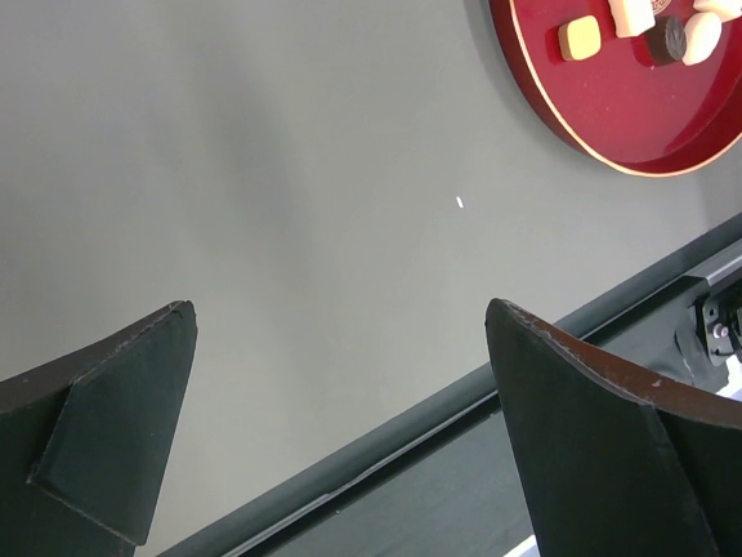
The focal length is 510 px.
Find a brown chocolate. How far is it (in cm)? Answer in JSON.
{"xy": [666, 38], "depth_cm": 35.7}
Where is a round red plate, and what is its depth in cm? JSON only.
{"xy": [652, 121], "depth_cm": 38.6}
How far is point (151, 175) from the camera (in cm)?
25.5
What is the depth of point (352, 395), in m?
0.322
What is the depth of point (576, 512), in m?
0.092
